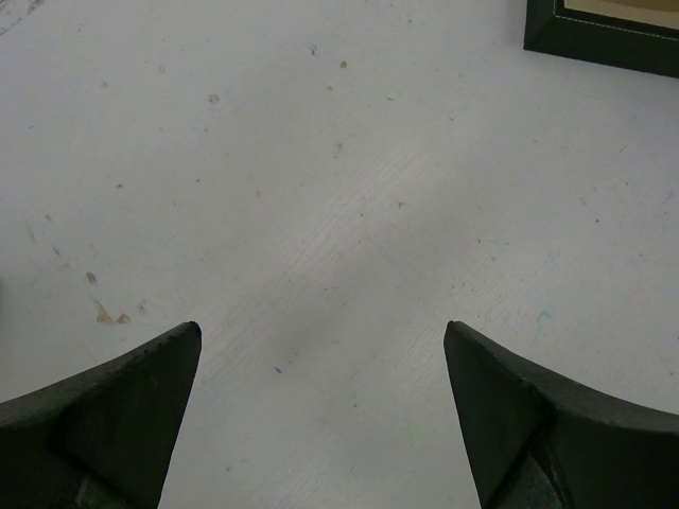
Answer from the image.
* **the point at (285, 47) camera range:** 33.4 cm.
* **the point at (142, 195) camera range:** 30.9 cm.
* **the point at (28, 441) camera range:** 6.5 cm.
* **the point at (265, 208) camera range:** 31.8 cm.
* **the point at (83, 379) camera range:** 9.2 cm.
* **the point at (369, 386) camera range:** 31.4 cm.
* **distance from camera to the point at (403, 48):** 34.6 cm.
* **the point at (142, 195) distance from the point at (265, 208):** 9.2 cm.
